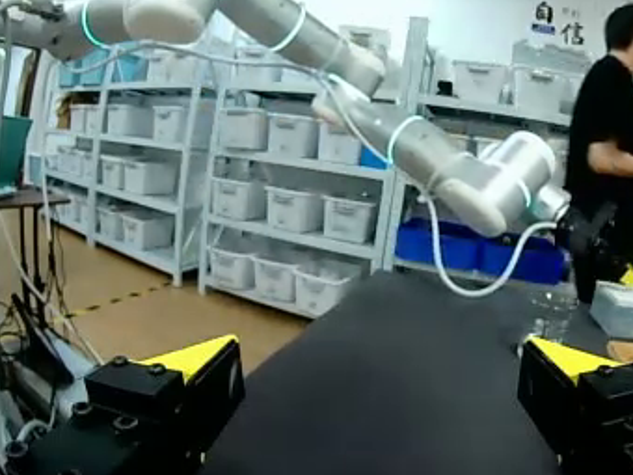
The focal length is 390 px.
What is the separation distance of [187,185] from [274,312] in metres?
1.015

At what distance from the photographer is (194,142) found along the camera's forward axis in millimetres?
2523

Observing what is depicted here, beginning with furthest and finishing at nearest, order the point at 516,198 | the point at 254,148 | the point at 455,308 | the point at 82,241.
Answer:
the point at 82,241 → the point at 254,148 → the point at 455,308 → the point at 516,198

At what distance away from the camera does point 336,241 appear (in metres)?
2.136

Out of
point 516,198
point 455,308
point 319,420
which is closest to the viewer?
point 319,420

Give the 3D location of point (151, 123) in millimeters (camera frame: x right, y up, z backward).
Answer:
(-1387, 889, -2948)

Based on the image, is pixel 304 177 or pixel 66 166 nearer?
pixel 304 177

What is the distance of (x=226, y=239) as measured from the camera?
2.683 m

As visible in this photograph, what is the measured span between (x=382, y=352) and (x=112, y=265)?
112.07 inches

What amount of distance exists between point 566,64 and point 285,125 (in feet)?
5.875

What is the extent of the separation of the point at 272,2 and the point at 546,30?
222.7 cm

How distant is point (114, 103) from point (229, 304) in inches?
85.28

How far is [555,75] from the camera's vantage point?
1.567 meters

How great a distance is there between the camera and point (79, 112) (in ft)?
10.323

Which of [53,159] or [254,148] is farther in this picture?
[53,159]

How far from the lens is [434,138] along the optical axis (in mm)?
614

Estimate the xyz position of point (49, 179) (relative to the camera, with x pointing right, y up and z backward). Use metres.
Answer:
(-2.981, 0.539, -3.565)

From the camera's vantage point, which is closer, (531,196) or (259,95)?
(531,196)

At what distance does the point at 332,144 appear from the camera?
2117 millimetres

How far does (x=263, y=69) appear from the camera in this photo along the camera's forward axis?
2220 millimetres

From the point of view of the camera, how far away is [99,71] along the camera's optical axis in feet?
9.515

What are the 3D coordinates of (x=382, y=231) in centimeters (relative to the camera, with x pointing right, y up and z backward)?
(33.7, 2.9, -199.8)

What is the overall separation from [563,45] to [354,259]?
193.4 cm
